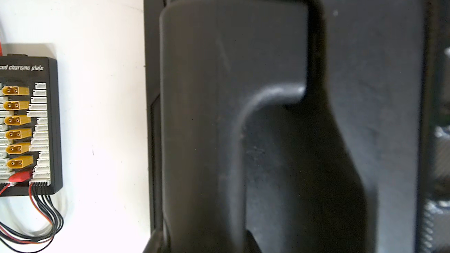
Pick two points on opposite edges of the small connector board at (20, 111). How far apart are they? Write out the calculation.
Physical size ≈ 13.7 cm
Opposite edges: (18, 55), (24, 194)
Apparent size = √((24 - 18)² + (194 - 55)²) = 139 px
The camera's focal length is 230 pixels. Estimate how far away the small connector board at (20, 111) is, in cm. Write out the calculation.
Depth = focal length × physical size / apparent size = 230 × 13.7 / 139 = 22.7 cm
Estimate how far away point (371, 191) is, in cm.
7.6
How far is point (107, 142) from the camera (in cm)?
26.6
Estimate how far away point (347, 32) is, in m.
0.07
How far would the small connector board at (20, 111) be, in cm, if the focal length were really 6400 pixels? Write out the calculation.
Depth = focal length × physical size / apparent size = 6400 × 13.7 / 139 = 630.8 cm
